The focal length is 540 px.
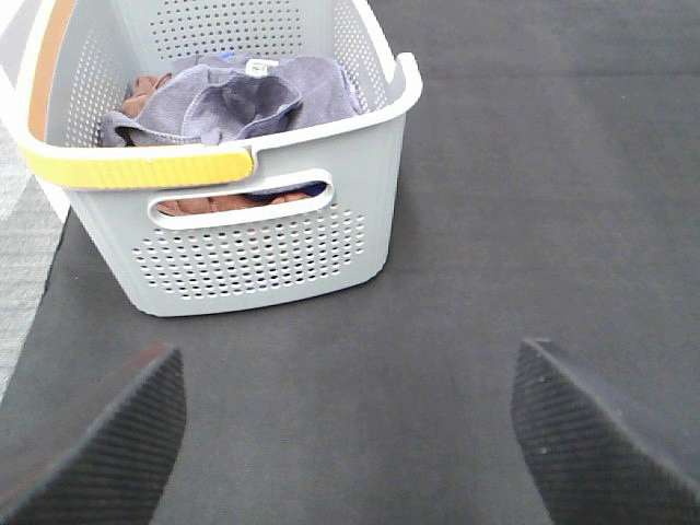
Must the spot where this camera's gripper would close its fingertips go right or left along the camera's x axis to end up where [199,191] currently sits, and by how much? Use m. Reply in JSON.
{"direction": "left", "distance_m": 0.093}

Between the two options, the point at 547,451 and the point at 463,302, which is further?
the point at 463,302

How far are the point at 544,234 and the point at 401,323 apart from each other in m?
0.177

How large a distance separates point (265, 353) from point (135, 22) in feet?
1.326

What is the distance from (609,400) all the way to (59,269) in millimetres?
512

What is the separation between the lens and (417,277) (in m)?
0.493

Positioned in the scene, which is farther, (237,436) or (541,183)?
(541,183)

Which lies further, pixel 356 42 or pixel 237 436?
pixel 356 42

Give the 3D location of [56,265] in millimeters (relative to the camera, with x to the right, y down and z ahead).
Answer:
(-269, 25, 503)

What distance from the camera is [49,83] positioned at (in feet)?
1.294

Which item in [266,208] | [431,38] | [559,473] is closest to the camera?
[559,473]

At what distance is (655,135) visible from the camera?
62.8 centimetres

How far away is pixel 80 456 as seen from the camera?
0.249ft

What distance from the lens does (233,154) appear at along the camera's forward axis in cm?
31.6

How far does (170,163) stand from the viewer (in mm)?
314

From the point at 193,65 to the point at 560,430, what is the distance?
57.1 centimetres

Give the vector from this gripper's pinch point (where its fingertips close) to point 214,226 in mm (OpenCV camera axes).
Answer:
(-91, -40, 251)

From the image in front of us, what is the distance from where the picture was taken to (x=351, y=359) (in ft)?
1.440

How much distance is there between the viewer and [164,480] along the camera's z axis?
0.109 meters

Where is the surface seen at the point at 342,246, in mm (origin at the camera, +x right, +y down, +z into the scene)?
(-4, 6, 427)

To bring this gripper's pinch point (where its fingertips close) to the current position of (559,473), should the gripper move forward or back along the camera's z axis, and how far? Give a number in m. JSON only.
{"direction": "back", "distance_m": 0.021}

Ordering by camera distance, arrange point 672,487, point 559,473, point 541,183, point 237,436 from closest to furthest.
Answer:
point 672,487
point 559,473
point 237,436
point 541,183

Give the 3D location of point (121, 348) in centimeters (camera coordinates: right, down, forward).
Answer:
(-18.5, 9.0, 44.7)

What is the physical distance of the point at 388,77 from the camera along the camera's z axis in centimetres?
42.7

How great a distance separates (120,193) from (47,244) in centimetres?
24.2

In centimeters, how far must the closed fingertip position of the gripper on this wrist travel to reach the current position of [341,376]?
31.8

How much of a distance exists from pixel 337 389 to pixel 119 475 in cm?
34.4
